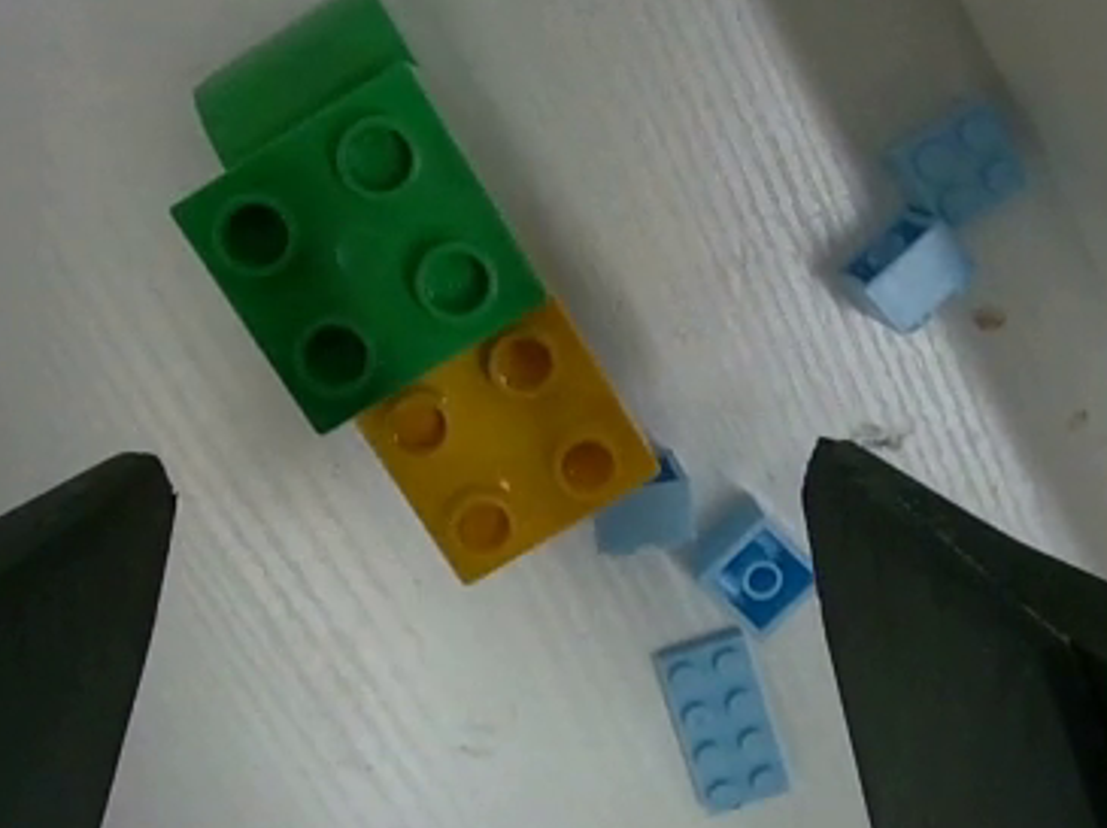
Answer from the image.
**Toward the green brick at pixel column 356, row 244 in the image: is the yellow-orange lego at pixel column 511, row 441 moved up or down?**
up

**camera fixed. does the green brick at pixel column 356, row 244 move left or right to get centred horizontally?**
right

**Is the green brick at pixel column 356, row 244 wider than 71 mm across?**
no

